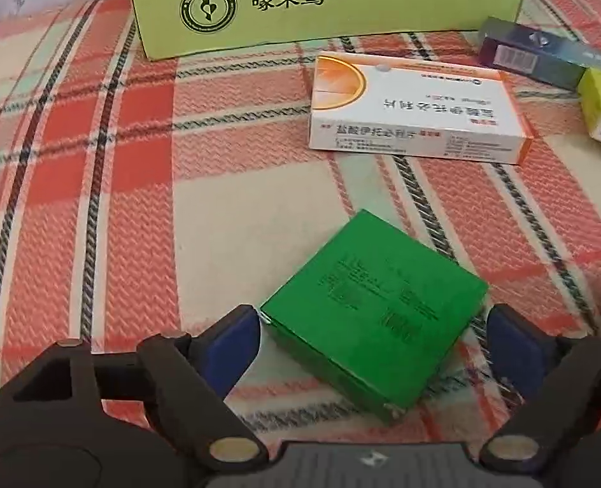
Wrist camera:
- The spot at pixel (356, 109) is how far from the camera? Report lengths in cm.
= 22.3
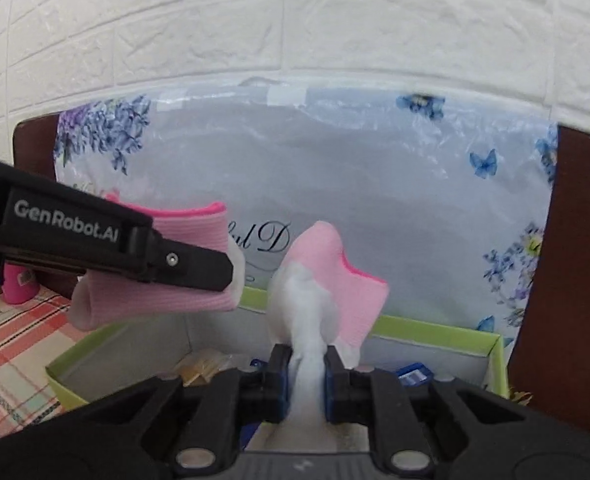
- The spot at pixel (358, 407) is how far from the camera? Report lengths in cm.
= 8.8
